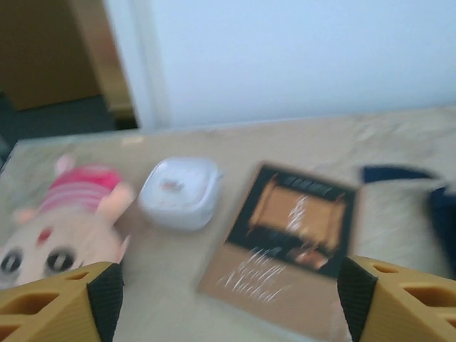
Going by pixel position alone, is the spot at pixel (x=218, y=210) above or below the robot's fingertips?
Above.
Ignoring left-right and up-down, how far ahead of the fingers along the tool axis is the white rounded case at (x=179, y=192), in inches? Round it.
9 inches.
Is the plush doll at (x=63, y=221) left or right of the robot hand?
Left.
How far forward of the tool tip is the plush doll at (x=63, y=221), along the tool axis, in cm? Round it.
14 centimetres.
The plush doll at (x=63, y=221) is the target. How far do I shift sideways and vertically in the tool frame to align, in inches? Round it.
Left by 6 inches, down by 3 inches.
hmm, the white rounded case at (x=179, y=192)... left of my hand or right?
Left.
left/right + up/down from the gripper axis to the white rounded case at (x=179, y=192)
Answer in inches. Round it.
Left by 2 inches, down by 4 inches.
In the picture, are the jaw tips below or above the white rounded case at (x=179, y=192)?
Below.
